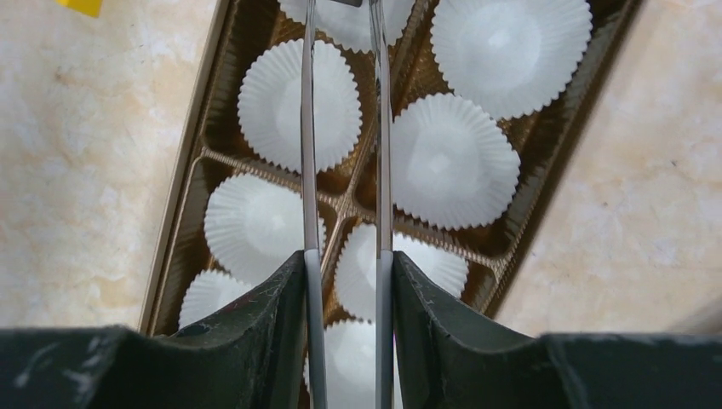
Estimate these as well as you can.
Hey, is the white paper cups at pixel column 447, row 163 within 20 centimeters of your fingertips right now?
Yes
